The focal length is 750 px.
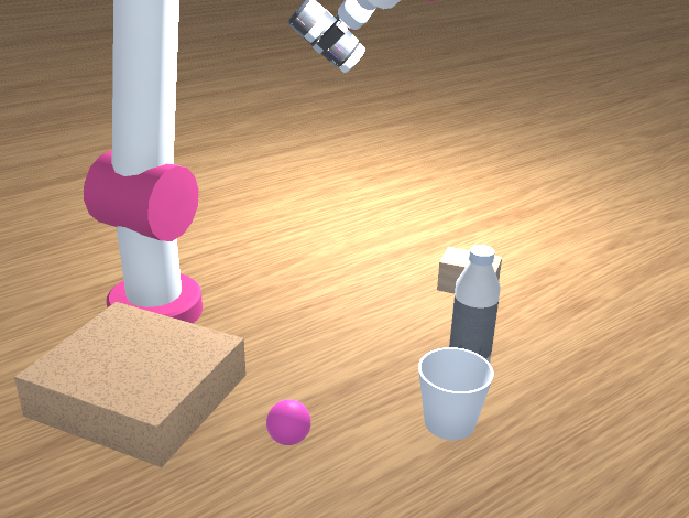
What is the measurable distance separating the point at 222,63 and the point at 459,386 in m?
1.644

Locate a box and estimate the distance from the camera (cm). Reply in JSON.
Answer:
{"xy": [133, 381], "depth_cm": 84.5}

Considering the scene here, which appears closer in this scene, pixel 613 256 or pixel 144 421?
pixel 144 421

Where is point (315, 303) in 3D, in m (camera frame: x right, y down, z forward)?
(-0.043, 0.065, 1.103)

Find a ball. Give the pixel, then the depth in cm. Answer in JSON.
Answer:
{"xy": [288, 422], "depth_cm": 81.6}

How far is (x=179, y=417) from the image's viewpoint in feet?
2.696

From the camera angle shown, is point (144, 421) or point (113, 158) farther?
point (113, 158)

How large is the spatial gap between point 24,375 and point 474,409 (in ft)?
1.663

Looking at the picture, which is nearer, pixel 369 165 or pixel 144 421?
pixel 144 421

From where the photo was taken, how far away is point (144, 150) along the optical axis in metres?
0.928

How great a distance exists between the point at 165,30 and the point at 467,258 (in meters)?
0.534

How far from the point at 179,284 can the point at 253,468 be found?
332 millimetres

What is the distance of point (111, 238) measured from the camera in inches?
49.98

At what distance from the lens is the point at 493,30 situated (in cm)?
274.4

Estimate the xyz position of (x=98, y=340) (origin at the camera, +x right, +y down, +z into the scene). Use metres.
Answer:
(-0.298, 0.098, 0.914)

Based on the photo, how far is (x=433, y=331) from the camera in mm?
1047

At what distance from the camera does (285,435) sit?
0.817 metres

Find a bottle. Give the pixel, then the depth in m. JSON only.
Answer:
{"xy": [476, 303], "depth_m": 0.921}

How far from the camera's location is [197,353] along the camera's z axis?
2.933ft

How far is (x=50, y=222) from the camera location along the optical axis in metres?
1.319

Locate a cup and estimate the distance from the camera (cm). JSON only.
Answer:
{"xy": [449, 406], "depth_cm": 82.2}
